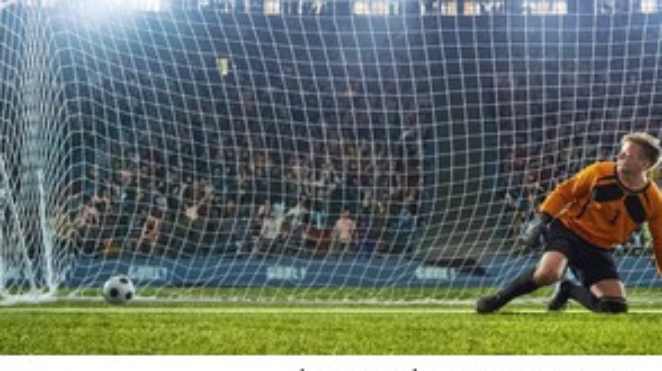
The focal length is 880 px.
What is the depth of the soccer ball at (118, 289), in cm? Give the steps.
Edges: (102, 289), (136, 289)
Physical size: about 26.7 cm
Size in pixels = 136 - 102 = 34 px
Depth = focal length * physical size / size in pixels = 880 * 26.7 / 34 = 691.1 cm
